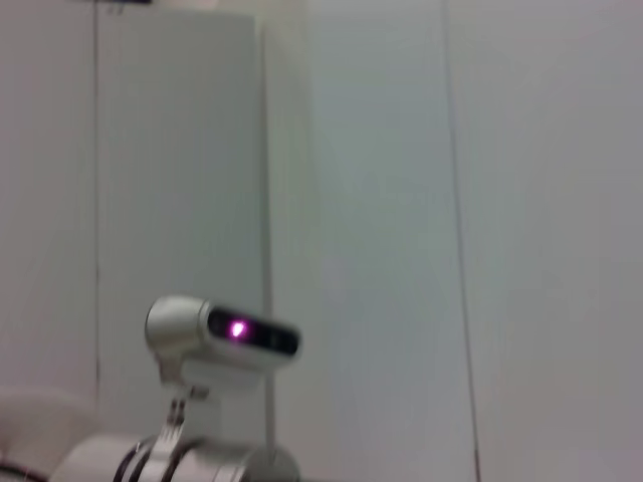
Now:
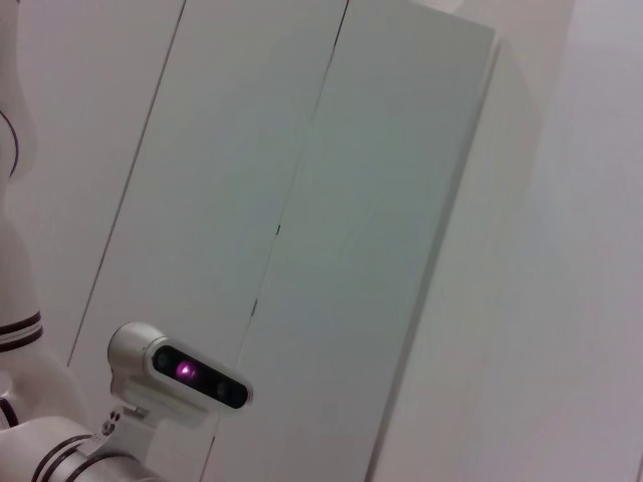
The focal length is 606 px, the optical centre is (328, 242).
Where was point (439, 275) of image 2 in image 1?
[275, 274]
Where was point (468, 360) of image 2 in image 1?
[319, 350]
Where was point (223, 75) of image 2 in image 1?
out of view
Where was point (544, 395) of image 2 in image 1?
[382, 362]
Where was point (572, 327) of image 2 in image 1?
[385, 292]
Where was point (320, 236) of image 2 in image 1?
[144, 275]
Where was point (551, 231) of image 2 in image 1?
[345, 206]
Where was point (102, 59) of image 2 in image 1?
out of view
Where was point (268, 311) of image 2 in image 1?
[114, 371]
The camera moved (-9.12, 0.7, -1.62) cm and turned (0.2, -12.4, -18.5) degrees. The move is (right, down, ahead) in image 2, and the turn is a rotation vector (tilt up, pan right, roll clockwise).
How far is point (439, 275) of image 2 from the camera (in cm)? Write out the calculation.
In image 1: (275, 274)
Lens distortion: small
With the camera's turn undone = (275, 274) rotated by (-0.2, 12.4, 18.5) degrees = (397, 279)
Disparity in x = 397 - 439 = -42 px
Pixels from centre = 397 - 328 = 69 px
Depth = (focal length * move right - pixels from centre * move ahead) / disparity = (606 * (-9.12) - 69 * (-1.62)) / (-42) = (-5526.72 - (-111.78)) / (-42) = -5414.94 / (-42) = 128.9 cm
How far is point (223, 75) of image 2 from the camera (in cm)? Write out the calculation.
In image 1: out of view, so can't triangulate
Estimated depth: about 134.8 cm
